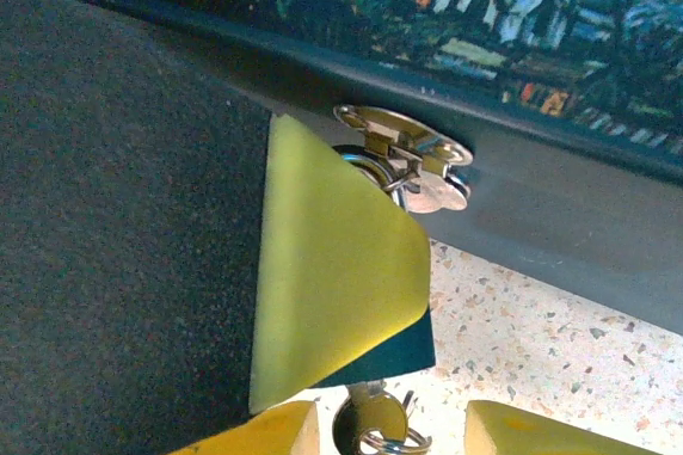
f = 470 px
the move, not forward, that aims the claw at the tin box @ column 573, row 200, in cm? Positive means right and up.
(+3.1, +4.5)

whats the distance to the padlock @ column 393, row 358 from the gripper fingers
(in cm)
1.9

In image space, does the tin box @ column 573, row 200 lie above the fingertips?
yes

